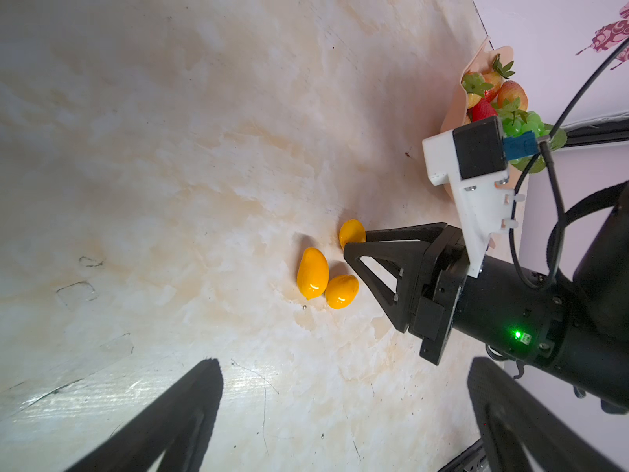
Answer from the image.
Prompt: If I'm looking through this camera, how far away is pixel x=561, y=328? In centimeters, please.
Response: about 14.1cm

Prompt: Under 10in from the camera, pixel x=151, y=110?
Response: yes

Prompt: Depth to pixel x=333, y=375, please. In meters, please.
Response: about 0.260m

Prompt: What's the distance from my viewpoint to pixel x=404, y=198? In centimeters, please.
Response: about 30.9cm

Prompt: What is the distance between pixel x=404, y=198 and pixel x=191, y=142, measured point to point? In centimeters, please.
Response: about 23.3cm

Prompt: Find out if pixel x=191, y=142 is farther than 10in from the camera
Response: no

